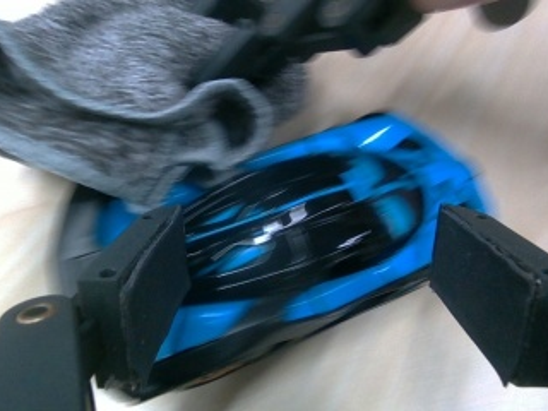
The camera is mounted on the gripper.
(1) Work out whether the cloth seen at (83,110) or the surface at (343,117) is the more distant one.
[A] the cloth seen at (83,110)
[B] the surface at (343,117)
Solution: B
